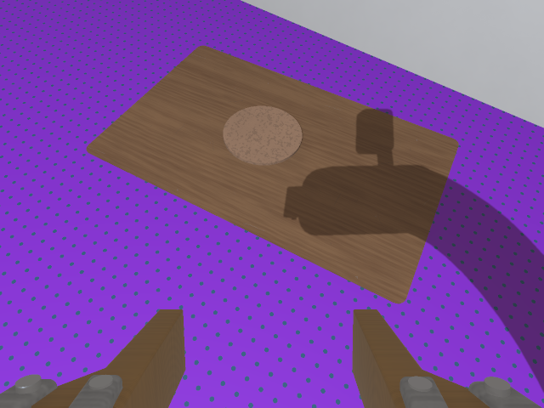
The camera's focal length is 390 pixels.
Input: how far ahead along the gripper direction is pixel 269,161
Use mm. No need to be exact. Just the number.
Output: 340
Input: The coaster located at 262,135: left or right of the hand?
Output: left
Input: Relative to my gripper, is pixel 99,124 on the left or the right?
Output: left
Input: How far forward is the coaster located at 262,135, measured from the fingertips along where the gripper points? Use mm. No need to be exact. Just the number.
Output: 367
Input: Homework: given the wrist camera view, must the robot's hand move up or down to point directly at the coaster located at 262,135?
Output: up
